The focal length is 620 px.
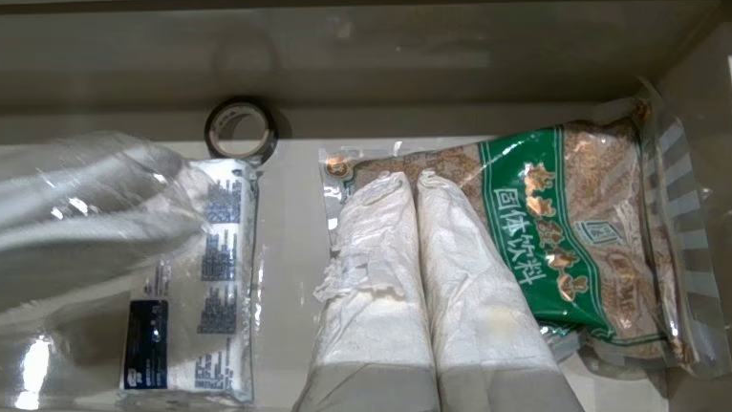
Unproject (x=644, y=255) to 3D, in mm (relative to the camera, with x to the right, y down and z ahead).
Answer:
(207, 37, 457)

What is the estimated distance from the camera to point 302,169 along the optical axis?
52.9 centimetres

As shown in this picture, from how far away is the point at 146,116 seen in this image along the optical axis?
0.554 meters

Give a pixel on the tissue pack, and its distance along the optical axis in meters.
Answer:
[195, 304], 0.460 meters

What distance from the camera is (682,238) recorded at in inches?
16.79

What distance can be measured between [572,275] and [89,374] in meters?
0.387

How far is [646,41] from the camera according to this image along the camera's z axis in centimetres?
42.0

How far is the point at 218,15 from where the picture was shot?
0.394 meters

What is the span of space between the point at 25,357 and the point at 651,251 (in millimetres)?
502

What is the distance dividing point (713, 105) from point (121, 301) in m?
0.465

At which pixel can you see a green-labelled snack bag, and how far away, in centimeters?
(576,257), 43.7 centimeters

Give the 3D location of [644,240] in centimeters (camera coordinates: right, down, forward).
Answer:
(20.9, 2.6, 46.2)

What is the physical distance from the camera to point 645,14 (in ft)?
1.270

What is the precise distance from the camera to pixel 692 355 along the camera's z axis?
414 millimetres

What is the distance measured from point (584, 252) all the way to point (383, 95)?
0.204 m

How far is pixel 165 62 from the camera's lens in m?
0.463

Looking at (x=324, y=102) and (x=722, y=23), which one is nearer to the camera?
(x=722, y=23)

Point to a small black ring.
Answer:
(239,128)

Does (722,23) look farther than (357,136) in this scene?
No
